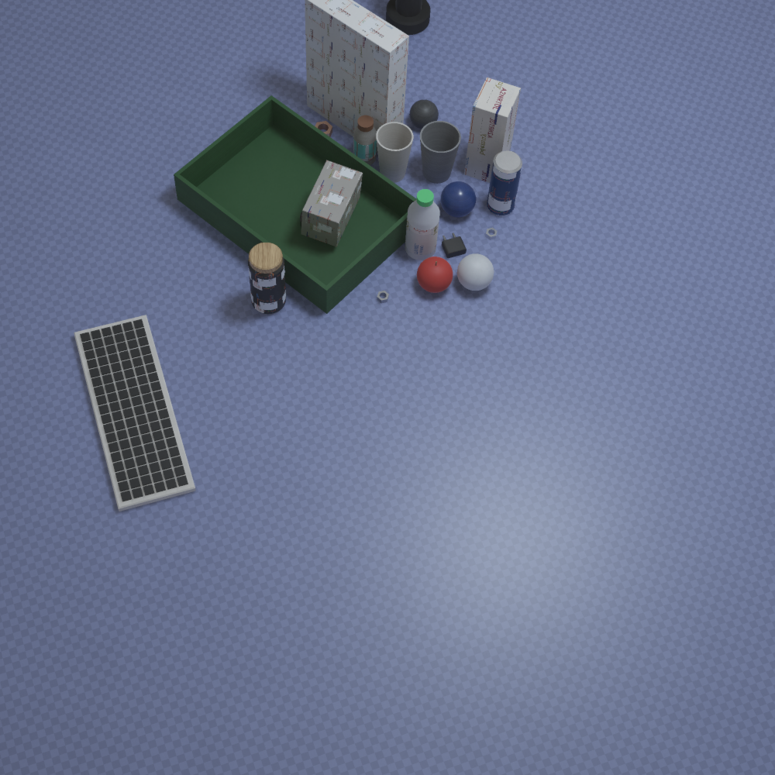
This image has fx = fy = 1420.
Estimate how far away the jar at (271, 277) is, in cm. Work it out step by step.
Physical size ≈ 6.0 cm
Edges: (249, 279), (284, 277)
Apparent size = √((284 − 249)² + (279 − 277)²) = 35 px
Distance from the camera = focal length × physical size / apparent size = 1420 × 6.0 / 35 = 243.4 cm
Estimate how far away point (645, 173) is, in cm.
274.4
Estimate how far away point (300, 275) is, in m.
2.52
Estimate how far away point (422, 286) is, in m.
2.56
